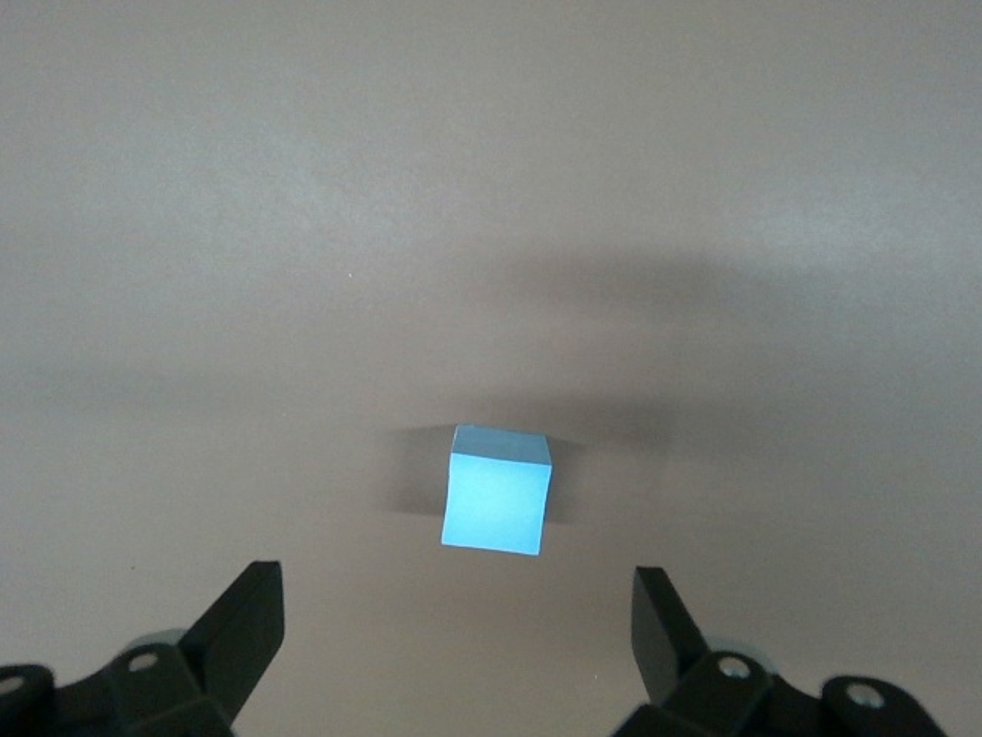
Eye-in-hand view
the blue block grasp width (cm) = 6
